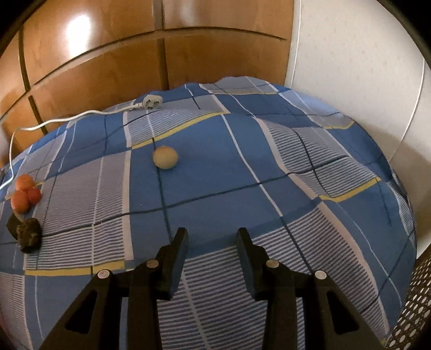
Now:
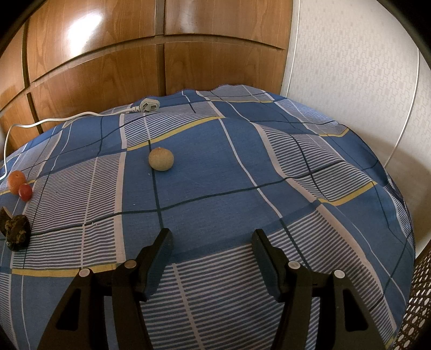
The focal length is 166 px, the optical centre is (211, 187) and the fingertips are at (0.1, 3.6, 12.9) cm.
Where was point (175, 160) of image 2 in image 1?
[179, 158]
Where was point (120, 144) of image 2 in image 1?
[124, 142]
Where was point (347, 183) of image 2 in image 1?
[350, 178]
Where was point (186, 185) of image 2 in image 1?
[191, 183]
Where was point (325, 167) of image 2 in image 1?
[328, 162]
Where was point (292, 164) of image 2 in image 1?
[295, 159]
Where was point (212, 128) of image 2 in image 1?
[215, 124]
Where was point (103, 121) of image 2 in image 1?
[107, 120]
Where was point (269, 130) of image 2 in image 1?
[272, 125]
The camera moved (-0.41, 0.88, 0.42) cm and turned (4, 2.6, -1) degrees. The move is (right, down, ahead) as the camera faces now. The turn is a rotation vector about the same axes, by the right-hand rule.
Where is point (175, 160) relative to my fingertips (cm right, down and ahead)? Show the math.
Same point in image 1: (179, 158)
Lens distortion: small
Corrected for the turn = (179, 158) rotated by (-4, -2.6, 1) degrees = (172, 169)
Shift in y = 169 - 160 = 9 px, too small to triangulate
Depth ≈ 18.3 cm
Right of the camera = (x - centre x) · depth / focal length = (175 - 211) · 18.3 / 166 = -4.0 cm
Down from the camera = (y - centre y) · depth / focal length = (160 - 187) · 18.3 / 166 = -3.0 cm
Offset = (right, down, depth) - fingertips = (-4.0, -3.0, 18.3) - (0.1, 3.6, 12.9) = (-4.1, -6.6, 5.4) cm
Would the fingertips close on that exact spot? no
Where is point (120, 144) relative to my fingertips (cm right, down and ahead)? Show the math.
Same point in image 1: (124, 142)
Lens distortion: too large to triangulate
Depth ≈ 20.6 cm
Right of the camera ≈ -13.1 cm
Down from the camera ≈ -6.2 cm
Offset = (right, down, depth) - fingertips = (-13.1, -6.2, 20.6) - (0.1, 3.6, 12.9) = (-13.2, -9.8, 7.7) cm
Would the fingertips close on that exact spot? no
